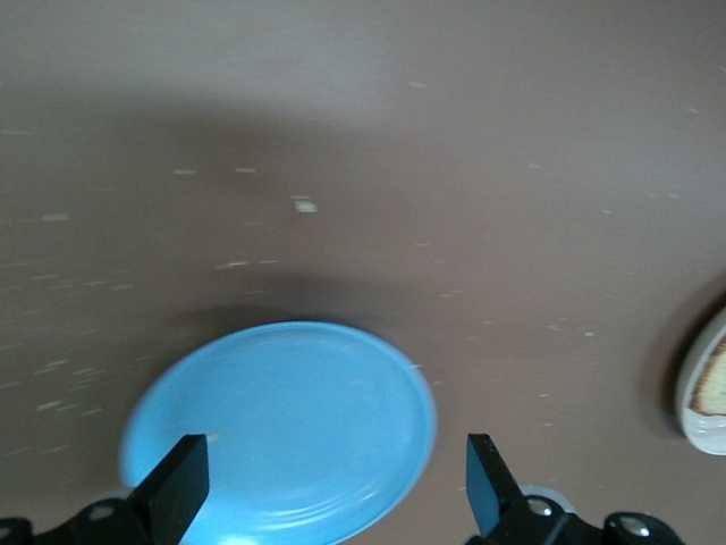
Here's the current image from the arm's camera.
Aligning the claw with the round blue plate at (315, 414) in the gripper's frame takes 2.6 centimeters left and 4.7 centimeters down.
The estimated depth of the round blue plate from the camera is 30.8 centimeters.
